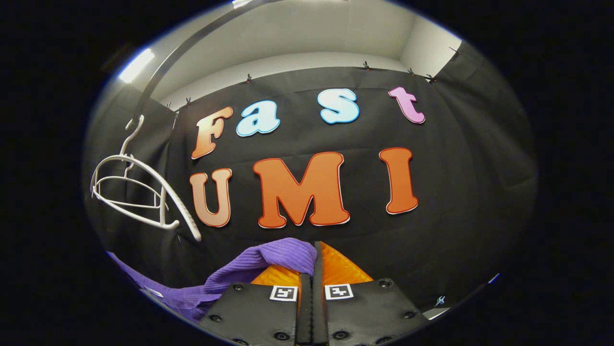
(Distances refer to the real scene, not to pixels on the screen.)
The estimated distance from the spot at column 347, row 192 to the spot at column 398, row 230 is 30 centimeters.
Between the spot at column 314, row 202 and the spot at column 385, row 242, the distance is 36 centimeters.
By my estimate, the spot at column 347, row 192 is 58 centimeters from the camera.
